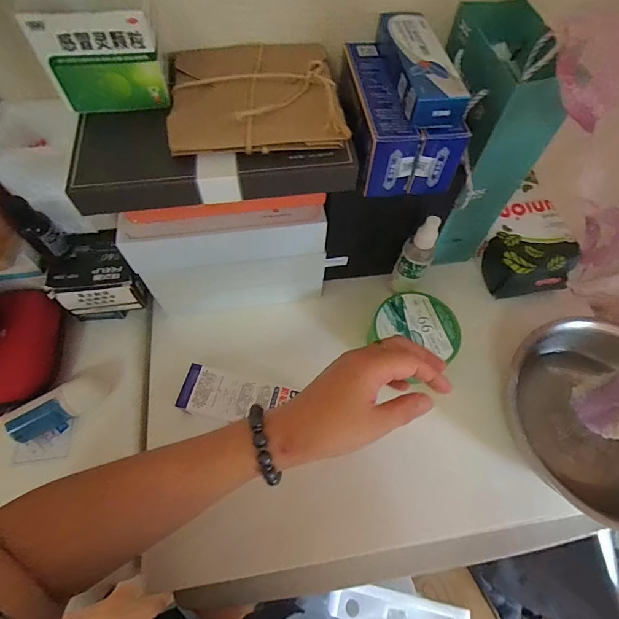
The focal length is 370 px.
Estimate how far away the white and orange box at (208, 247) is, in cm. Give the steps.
Edge pixels: (117, 247), (326, 227)
True size ~ 23.7 cm
Size in the image = sqrt((326 - 117)**2 + (247 - 227)**2) = 210 px
Depth = focal length * true size / size in the image = 370 * 23.7 / 210 = 41.8 cm
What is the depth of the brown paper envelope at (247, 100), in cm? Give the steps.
Edge pixels: (166, 119), (341, 107)
True size ~ 15.3 cm
Size in the image = sqrt((341 - 166)**2 + (119 - 107)**2) = 175 px
Depth = focal length * true size / size in the image = 370 * 15.3 / 175 = 32.3 cm
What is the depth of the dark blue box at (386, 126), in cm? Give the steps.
Edge pixels: (373, 42), (373, 197)
True size ~ 15.0 cm
Size in the image = 197 - 42 = 155 px
Depth = focal length * true size / size in the image = 370 * 15.0 / 155 = 35.8 cm
